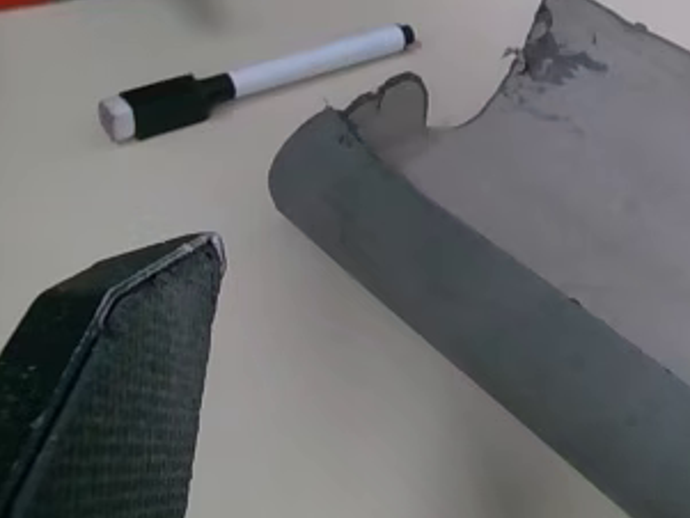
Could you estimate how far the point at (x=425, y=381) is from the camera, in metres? 0.213 m.
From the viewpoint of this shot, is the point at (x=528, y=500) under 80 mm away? No.
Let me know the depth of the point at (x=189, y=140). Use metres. 0.276 m.
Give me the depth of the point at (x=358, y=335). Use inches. 8.8 in.
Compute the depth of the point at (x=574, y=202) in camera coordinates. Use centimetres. 25.8 cm.
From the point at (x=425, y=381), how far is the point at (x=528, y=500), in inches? 1.5 in.
